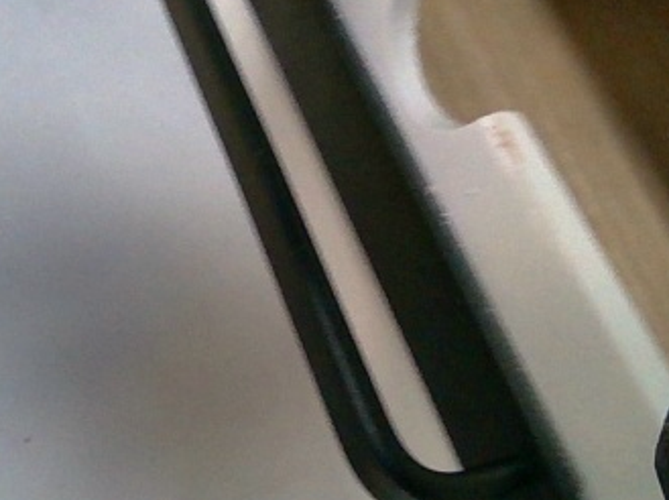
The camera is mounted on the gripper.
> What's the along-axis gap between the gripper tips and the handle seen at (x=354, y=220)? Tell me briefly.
I'd say 9.5 centimetres.
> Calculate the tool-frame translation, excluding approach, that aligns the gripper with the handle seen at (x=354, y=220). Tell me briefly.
It's 1.9 centimetres to the right and 2.2 centimetres down.
